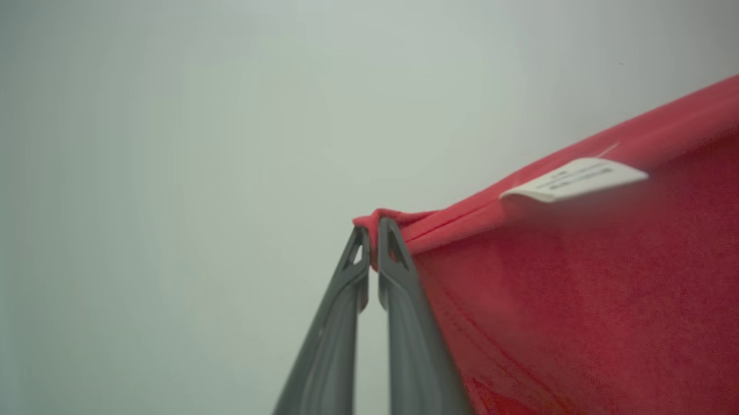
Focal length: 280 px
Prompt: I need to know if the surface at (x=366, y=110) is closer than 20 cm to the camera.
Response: No.

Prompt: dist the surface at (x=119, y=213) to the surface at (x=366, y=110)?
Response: 41.9 cm.

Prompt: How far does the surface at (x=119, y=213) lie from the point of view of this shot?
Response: 39.0 cm.

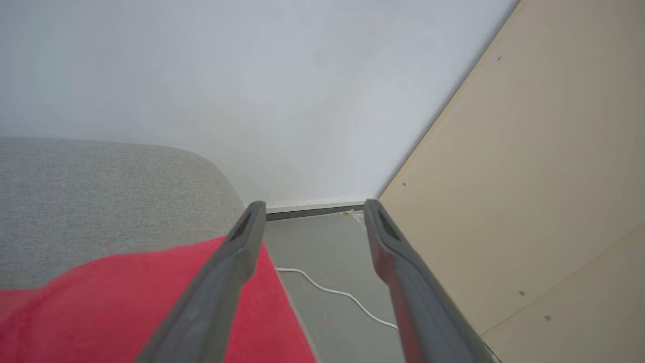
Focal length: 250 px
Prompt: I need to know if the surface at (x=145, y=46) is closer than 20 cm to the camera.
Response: No.

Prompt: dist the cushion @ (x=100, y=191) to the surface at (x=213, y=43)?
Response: 29.5 cm.

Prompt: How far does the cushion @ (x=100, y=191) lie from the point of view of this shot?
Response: 23.7 cm.

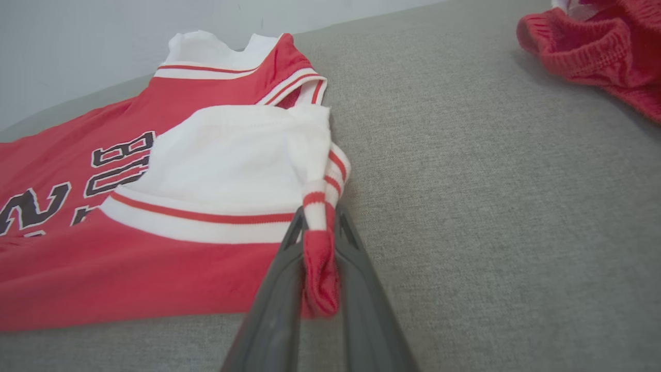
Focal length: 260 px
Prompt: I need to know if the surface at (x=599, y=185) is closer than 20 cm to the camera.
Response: Yes.

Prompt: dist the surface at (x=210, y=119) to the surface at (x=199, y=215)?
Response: 7.5 cm.

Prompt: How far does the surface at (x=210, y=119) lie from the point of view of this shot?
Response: 17.0 cm.

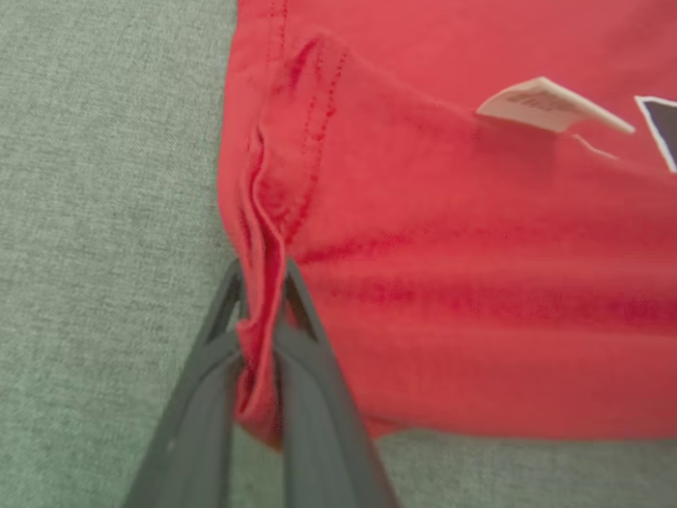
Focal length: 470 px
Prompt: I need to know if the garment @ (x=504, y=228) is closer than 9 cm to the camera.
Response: No.

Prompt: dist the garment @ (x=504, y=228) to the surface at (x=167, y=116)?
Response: 10.4 cm.

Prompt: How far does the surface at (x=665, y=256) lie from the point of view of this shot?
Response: 15.1 cm.

